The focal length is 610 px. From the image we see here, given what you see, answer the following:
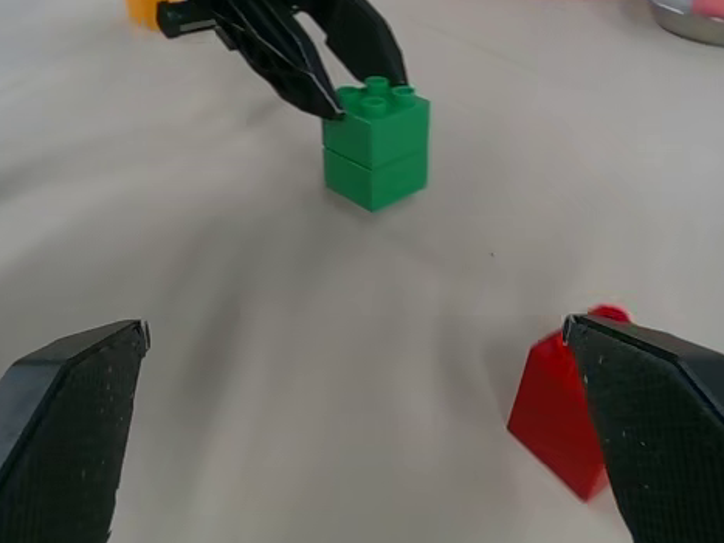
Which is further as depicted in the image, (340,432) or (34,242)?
(34,242)

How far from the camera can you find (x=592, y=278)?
0.242 m

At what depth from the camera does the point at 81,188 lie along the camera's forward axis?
0.293 m

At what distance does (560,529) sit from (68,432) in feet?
0.449

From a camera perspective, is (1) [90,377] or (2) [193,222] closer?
(1) [90,377]

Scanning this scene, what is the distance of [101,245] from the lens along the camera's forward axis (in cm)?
25.8

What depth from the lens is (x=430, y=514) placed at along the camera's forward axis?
0.166 metres

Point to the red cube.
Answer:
(558, 415)

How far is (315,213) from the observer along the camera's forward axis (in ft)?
0.911

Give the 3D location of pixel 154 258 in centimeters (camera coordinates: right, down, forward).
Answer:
(-8.7, -0.6, 25.1)

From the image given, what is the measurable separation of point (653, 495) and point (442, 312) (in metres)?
0.150

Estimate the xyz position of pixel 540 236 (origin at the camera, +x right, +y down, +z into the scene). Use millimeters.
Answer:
(75, -15, 264)

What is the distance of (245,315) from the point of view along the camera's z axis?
227mm

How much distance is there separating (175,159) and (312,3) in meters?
0.103

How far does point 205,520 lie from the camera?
164mm

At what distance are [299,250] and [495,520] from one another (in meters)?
0.135

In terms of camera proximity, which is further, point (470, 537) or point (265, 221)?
point (265, 221)

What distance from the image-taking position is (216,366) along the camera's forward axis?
0.208m
